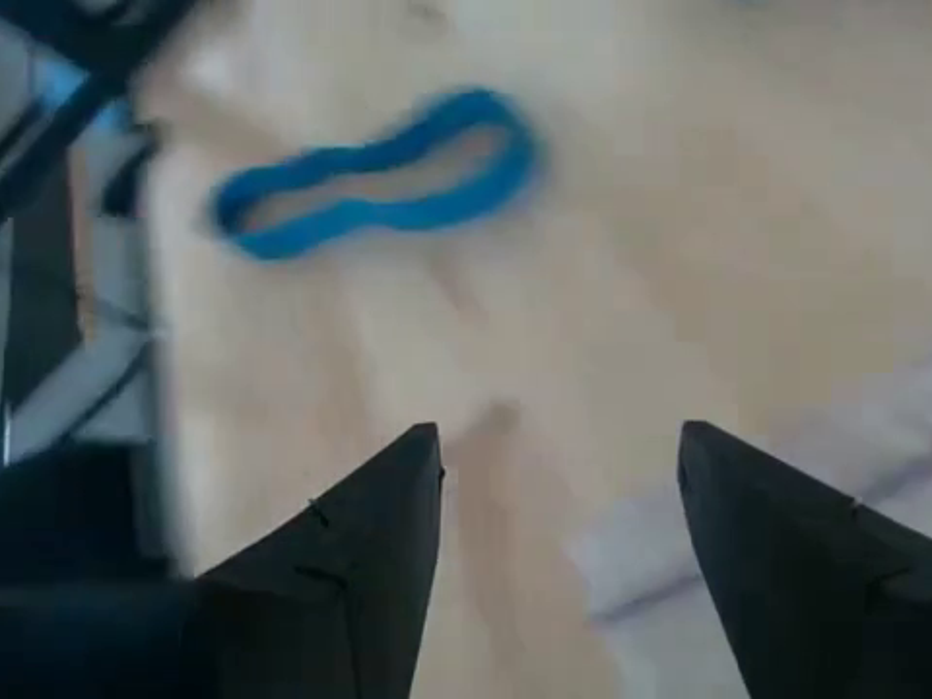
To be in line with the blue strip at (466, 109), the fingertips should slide 3 cm to the left.
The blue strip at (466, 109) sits 22 cm from the camera.
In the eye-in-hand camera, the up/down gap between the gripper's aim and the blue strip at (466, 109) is 6 cm up.
